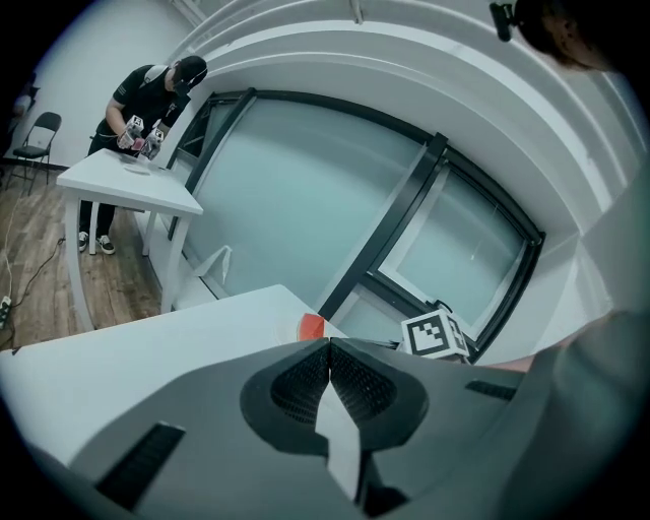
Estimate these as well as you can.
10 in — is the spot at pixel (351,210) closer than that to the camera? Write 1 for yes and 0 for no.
0
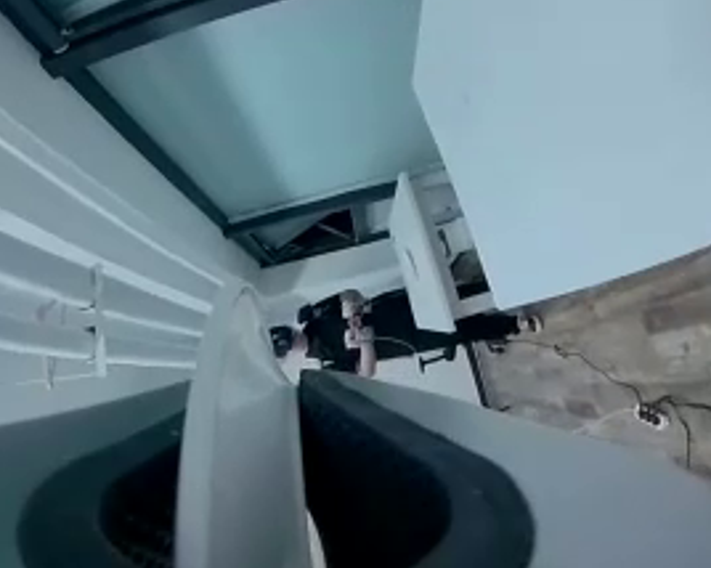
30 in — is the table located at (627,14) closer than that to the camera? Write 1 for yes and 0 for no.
1
